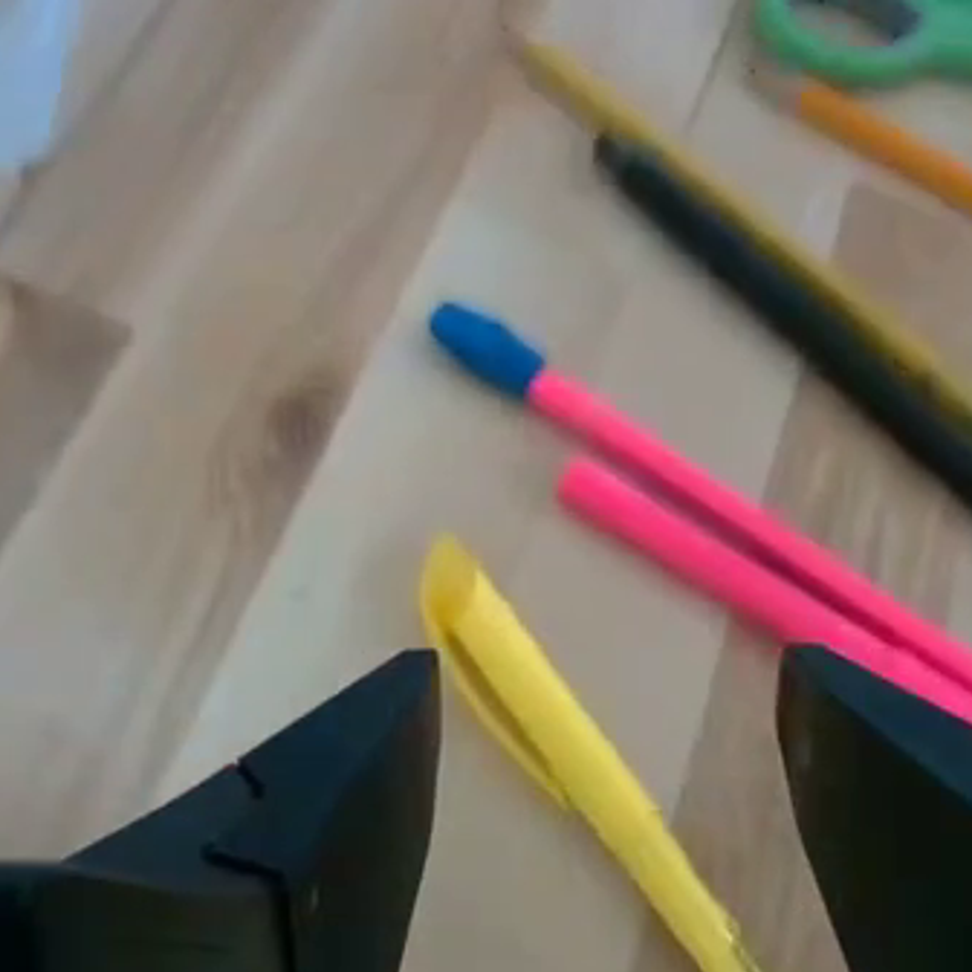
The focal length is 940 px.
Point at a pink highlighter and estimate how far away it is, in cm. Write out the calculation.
Pixel: (727, 548)
Edges: (740, 615), (796, 534)
Size in pixels = sqrt((796 - 740)^2 + (615 - 534)^2) = 98 px
Physical size ≈ 2.1 cm
Distance from the camera = focal length * physical size / size in pixels = 940 * 2.1 / 98 = 20.1 cm
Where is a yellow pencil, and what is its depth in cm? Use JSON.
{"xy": [603, 111], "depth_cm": 22.1}
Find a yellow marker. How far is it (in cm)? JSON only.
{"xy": [527, 707], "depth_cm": 16.9}
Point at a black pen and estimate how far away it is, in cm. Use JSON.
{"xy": [823, 334], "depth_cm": 20.9}
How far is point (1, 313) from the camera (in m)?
0.177
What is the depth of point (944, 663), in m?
0.190
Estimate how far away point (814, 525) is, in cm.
20.1
